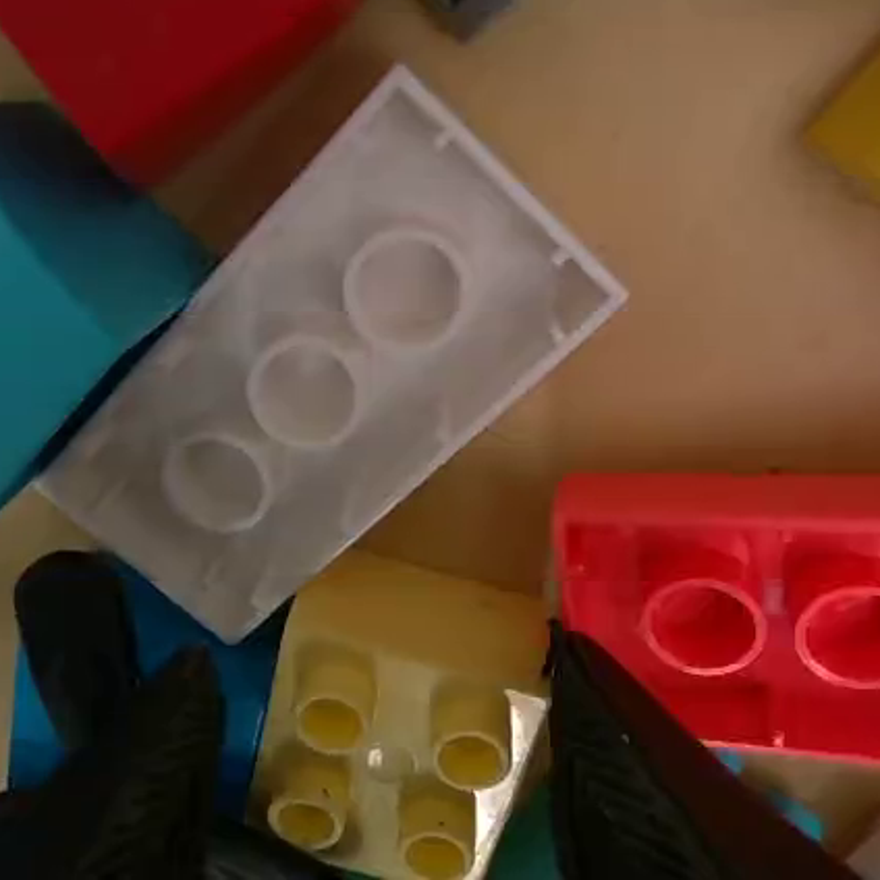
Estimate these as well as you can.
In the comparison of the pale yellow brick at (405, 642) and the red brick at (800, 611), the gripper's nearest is the pale yellow brick.
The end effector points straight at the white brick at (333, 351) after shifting 0.6cm to the left and 3.9cm up.
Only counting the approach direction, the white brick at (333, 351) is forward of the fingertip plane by 0.8cm.
